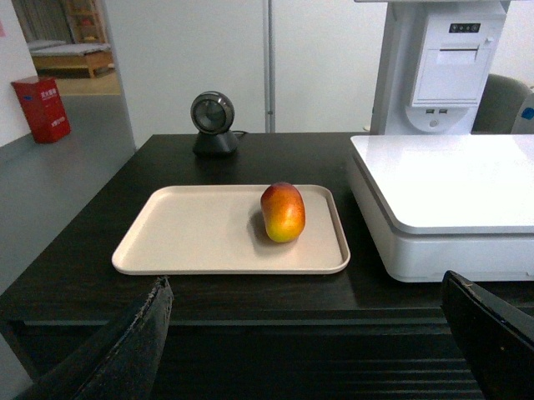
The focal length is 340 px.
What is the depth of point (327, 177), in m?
0.636
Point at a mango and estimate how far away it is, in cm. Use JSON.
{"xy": [284, 212], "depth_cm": 44.2}
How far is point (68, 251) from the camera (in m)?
0.461
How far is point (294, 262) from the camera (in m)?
0.430
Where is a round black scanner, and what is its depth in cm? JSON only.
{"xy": [214, 123], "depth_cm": 71.9}
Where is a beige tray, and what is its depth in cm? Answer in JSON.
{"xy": [193, 237], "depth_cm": 47.9}
